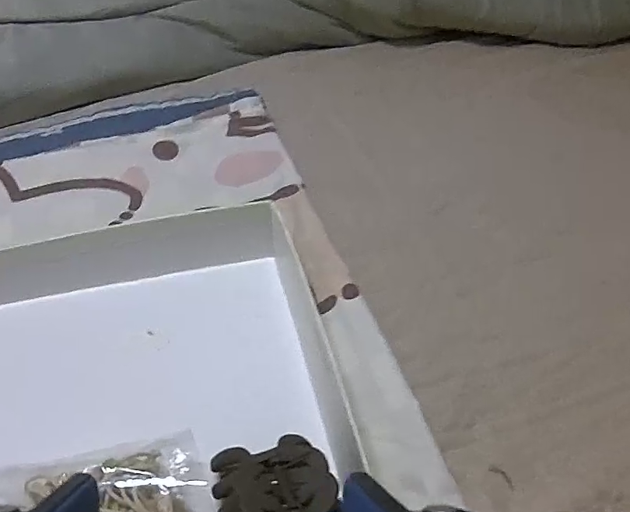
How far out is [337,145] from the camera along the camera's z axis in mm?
596

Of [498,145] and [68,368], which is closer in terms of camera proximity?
[68,368]

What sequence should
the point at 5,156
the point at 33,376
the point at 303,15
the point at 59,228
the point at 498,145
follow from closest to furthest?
the point at 33,376, the point at 59,228, the point at 5,156, the point at 498,145, the point at 303,15

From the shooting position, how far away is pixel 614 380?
0.367 metres

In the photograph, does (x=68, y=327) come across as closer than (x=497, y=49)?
Yes

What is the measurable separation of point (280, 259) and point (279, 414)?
12.2 centimetres

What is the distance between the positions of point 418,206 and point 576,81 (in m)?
0.423

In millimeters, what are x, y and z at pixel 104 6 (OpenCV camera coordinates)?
(-260, -337, 676)

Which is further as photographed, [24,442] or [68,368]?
[68,368]

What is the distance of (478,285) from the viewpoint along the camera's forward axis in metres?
0.440

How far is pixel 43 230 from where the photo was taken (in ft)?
1.565

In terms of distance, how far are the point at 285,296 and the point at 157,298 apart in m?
0.092

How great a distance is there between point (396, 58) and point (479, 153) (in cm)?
25.2

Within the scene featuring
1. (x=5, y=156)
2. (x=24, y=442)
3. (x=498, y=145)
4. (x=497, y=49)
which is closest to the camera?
(x=24, y=442)

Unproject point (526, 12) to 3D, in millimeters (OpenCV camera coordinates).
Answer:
(335, -381, 802)

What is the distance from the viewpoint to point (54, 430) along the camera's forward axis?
316 millimetres

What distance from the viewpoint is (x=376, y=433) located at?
301 millimetres

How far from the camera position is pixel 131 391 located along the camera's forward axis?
0.341m

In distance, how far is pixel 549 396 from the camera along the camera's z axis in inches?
14.11

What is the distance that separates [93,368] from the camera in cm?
35.5

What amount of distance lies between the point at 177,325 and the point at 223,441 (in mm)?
99

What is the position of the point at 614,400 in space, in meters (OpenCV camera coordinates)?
(0.212, 0.091, 0.355)

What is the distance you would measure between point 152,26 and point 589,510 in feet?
2.310
